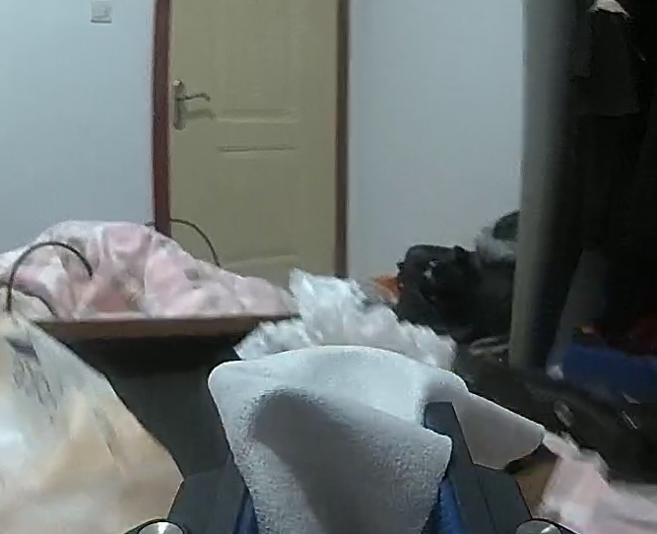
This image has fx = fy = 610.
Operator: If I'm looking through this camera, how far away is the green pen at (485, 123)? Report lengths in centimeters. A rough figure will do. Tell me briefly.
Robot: No green pen in view, so I can't say.
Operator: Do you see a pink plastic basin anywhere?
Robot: no
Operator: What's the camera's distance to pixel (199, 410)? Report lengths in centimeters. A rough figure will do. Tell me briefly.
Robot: Along the camera's viewing axis, pixel (199, 410) is 34 cm out.
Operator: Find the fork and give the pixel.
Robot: I can't tell, because I don't see any fork.
